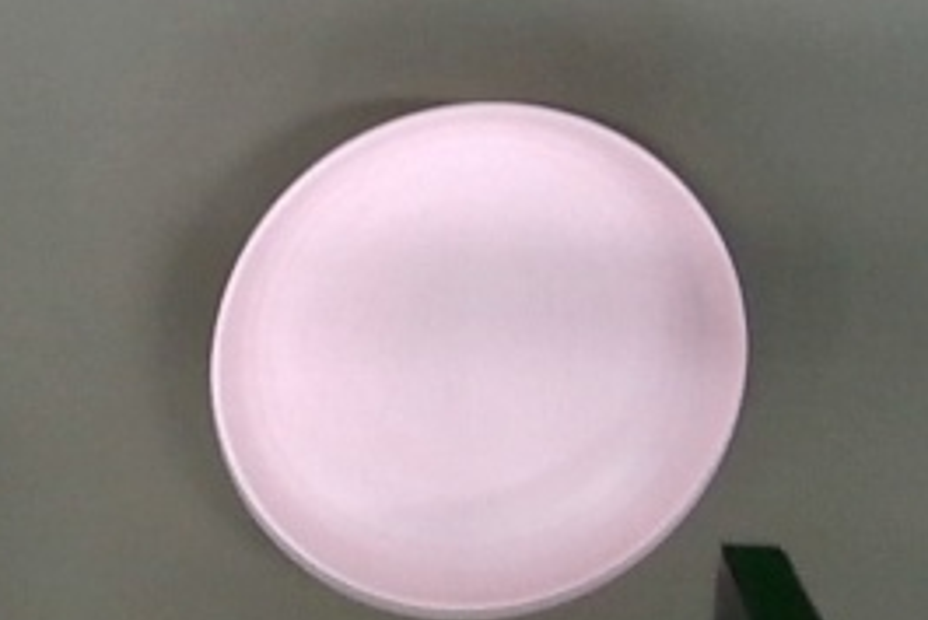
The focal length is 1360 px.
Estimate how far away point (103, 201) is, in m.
0.494
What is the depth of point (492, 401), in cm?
52.3
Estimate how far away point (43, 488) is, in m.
0.509
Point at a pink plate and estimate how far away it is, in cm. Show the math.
Pixel: (485, 320)
Edges: (215, 362), (744, 362)
Size in pixels = 744 − 215 = 529 px
Physical size ≈ 19.8 cm
Depth = focal length × physical size / size in pixels = 1360 × 19.8 / 529 = 50.9 cm
